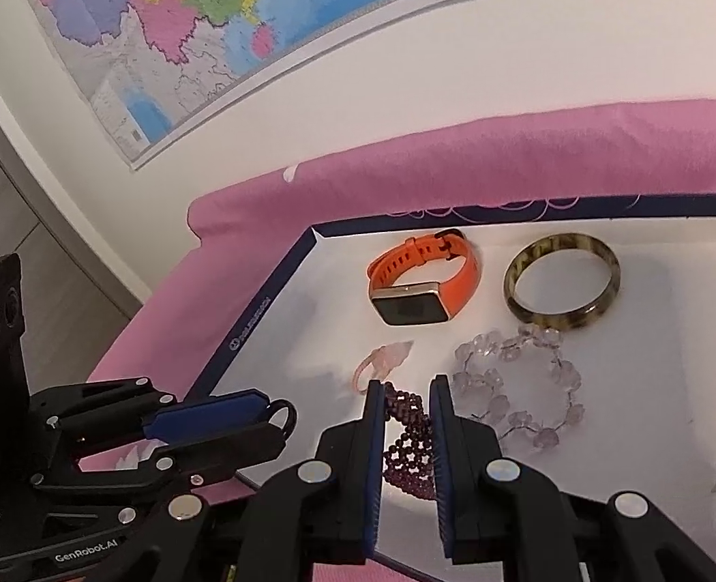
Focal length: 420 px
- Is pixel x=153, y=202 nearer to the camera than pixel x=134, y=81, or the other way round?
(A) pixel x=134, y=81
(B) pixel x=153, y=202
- (A) pixel x=134, y=81
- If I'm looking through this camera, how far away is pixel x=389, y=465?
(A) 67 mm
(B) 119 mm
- (B) 119 mm
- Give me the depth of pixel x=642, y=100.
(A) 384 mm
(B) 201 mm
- (B) 201 mm
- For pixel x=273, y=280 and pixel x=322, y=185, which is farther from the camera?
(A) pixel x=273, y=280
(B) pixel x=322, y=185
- (B) pixel x=322, y=185
